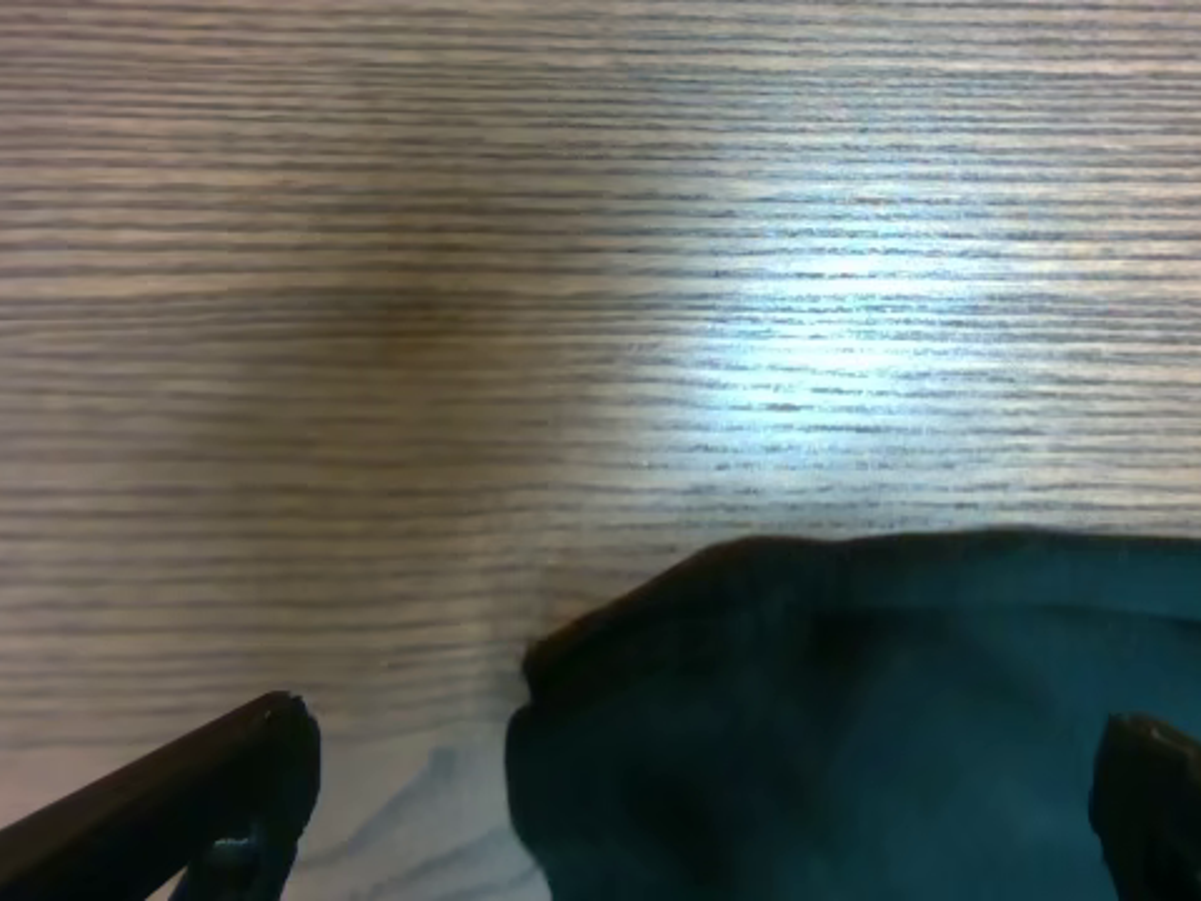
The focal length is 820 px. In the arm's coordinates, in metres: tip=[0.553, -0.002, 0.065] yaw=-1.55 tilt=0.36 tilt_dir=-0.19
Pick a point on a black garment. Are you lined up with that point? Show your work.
Black garment: pixel (804, 729)
Going straight down, the gripper lands at: (679, 589)
Offset right in the image: about 0.025 m
Offset up in the image: about -0.031 m
Image right, in the arm's axes = (cos(yaw), sin(yaw)) = (cos(-1.55), sin(-1.55)) = (0.021, -1.000)
Image up, in the arm's axes = (-sin(yaw), cos(yaw)) = (1.000, 0.021)
Move = offset right * image right + offset up * image up = 0.025 * (0.021, -1.000) + (-0.031) * (1.000, 0.021) = (-0.030, -0.026) m
Target = tip + move = (0.553, -0.002) + (-0.030, -0.026) = (0.523, -0.028) m
Length of the move = sqrt((-0.030)^2 + (-0.026)^2) = 0.040 m
Lined up (within 0.02 m)? 0.040 >= 0.02, so no
